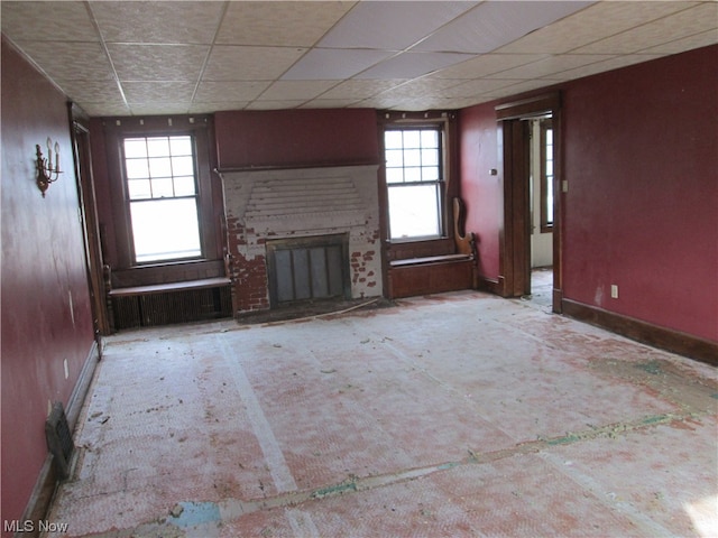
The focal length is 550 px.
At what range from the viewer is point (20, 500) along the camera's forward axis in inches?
93.9

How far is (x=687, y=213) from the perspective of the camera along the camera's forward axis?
172 inches

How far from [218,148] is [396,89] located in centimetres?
223

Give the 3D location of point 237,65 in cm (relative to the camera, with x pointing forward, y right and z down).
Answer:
(388, -86, -143)

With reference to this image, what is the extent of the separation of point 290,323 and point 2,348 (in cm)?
400

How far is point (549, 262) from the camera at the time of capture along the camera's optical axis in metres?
8.73

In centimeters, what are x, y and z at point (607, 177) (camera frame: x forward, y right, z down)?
(514, 231, -85)

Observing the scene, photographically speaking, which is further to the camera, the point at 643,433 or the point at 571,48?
the point at 571,48

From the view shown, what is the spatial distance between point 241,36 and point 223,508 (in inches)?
99.4

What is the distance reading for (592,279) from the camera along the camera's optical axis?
216 inches

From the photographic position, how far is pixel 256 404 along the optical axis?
394 cm

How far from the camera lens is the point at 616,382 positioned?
13.2 ft

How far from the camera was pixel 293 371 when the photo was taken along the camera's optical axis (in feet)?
15.1

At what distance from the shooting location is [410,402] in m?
3.85

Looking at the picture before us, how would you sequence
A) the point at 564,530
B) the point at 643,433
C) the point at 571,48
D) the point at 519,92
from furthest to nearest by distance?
the point at 519,92 > the point at 571,48 > the point at 643,433 > the point at 564,530

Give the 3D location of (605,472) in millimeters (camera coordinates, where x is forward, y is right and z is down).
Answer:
(2861, 1277, 1056)

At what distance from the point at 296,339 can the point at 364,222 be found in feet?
6.39

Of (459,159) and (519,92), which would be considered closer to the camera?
(519,92)

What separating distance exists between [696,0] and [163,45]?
9.66 ft

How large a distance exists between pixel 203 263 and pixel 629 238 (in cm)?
469

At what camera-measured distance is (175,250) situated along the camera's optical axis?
6758mm

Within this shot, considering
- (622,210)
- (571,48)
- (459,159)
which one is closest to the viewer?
(571,48)

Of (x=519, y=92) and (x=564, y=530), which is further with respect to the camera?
(x=519, y=92)
